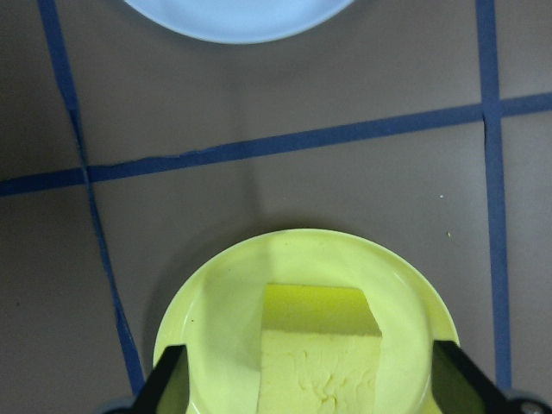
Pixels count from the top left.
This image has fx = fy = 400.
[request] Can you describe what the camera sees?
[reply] A yellow block sits on a round, pale yellow-green plate, with dark gripper fingers on either side at the bottom of the view. The plate is on a grey surface marked with lines of blue tape. Part of a pale blue round dish shows at the top edge.
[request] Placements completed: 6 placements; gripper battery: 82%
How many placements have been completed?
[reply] 6 placements have been completed.
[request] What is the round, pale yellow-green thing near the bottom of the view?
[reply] A plate or shallow dish
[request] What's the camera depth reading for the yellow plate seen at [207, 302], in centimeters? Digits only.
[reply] 25.5
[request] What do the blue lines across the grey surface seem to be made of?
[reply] Blue tape
